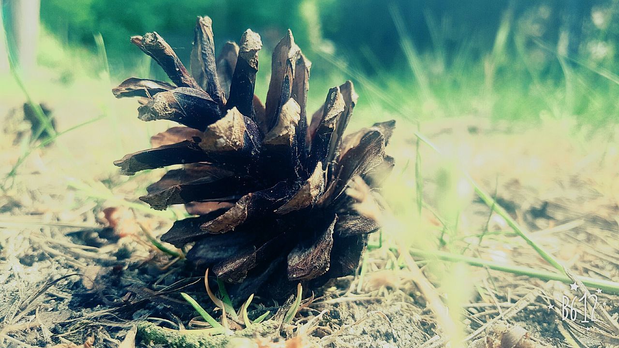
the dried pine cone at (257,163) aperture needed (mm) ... 45
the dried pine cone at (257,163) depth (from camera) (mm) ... 78
